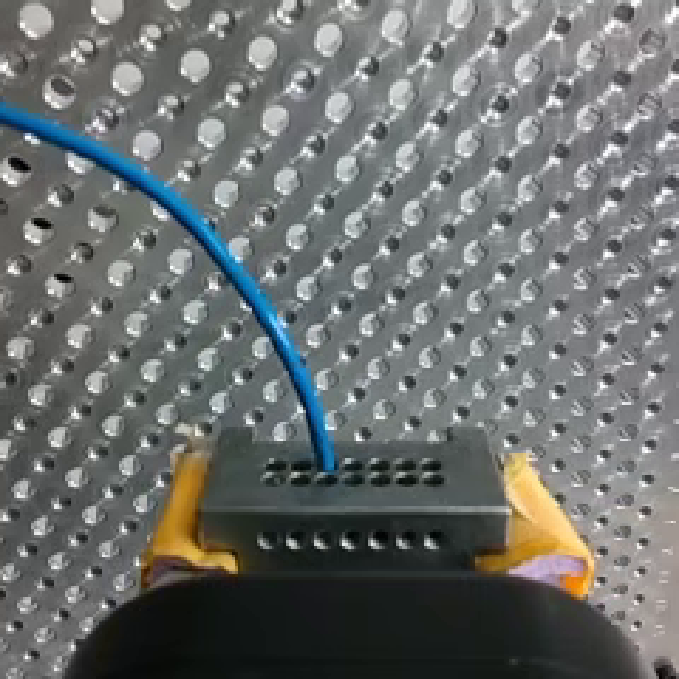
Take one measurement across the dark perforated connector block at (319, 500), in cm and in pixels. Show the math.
Actual span ≈ 4.0 cm
Endpoints: (205, 500), (505, 500)
Apparent span = 505 - 205 = 300 px
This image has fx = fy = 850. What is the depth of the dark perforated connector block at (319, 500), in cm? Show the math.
Depth = focal length · actual span / apparent span = 850 · 4.0 / 300 = 11.3 cm
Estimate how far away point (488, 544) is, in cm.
11.3
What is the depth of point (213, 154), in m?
0.27
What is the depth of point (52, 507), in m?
0.33
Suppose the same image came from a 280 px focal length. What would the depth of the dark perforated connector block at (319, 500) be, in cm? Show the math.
Depth = focal length · actual span / apparent span = 280 · 4.0 / 300 = 3.7 cm
